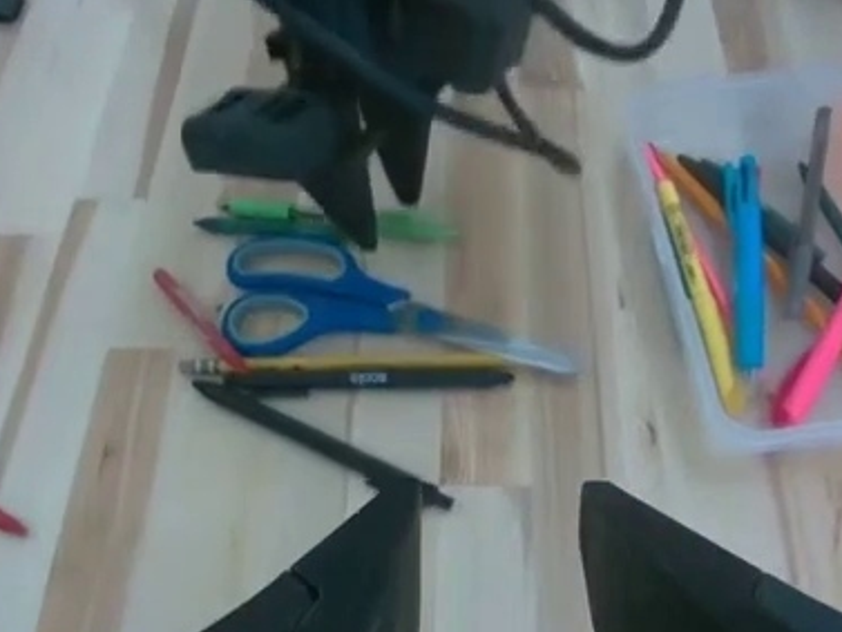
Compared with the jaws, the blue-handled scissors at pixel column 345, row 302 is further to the left in the image.
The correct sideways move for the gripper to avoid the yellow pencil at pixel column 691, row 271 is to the left.
